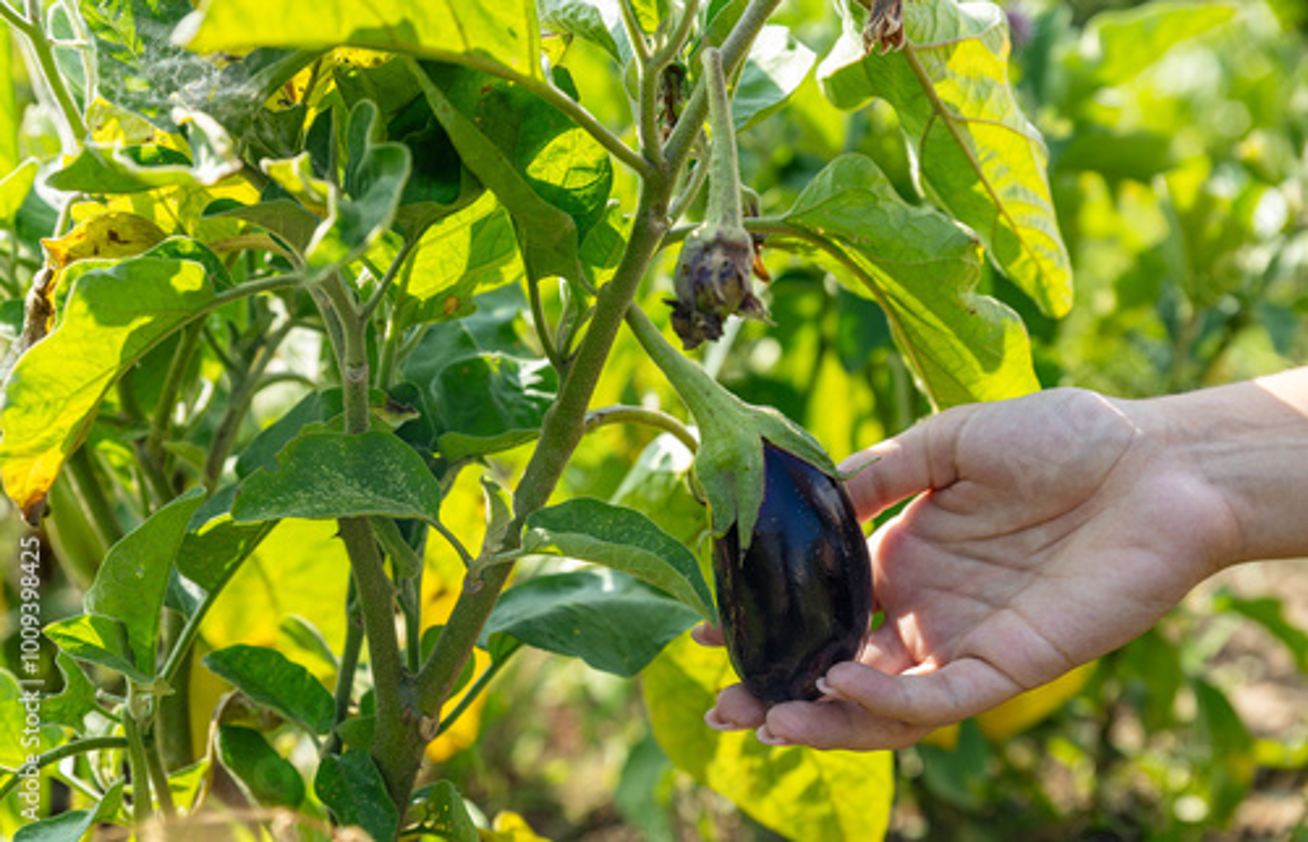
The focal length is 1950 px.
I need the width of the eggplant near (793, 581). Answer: 56 millimeters
